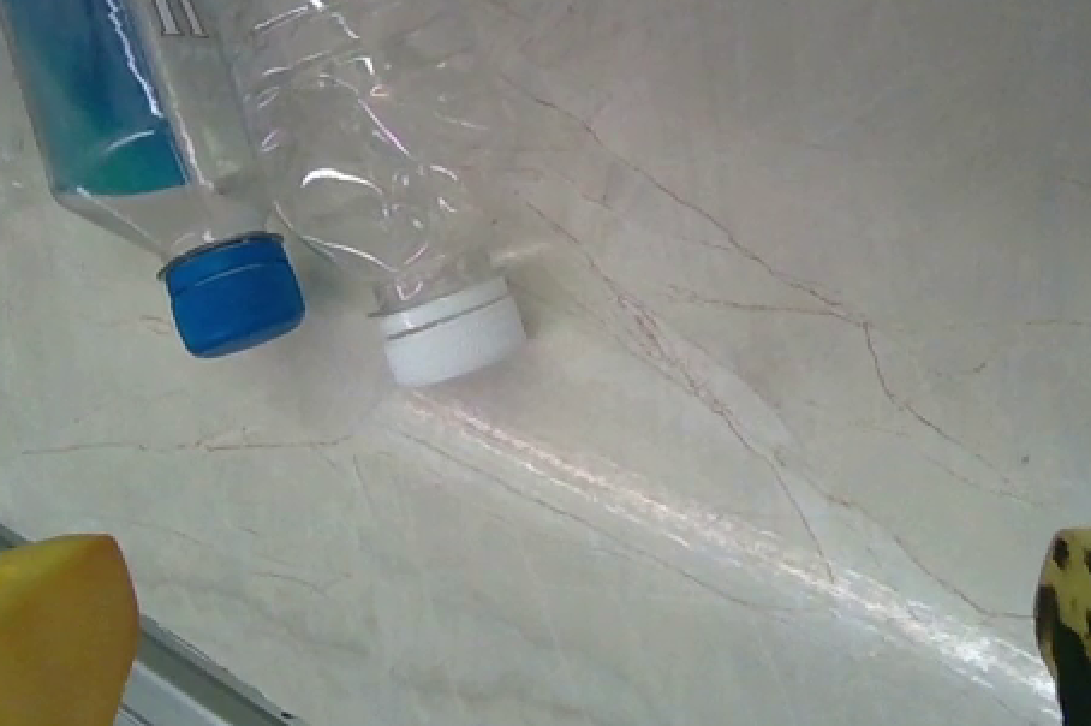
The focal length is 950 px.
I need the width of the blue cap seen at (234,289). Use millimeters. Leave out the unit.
29
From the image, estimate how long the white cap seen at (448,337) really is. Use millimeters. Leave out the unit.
30
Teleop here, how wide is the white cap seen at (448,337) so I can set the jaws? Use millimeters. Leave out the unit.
17
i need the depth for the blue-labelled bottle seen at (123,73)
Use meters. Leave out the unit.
0.220
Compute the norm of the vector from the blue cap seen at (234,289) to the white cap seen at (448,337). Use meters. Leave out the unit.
0.057
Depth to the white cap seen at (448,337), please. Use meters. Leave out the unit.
0.206
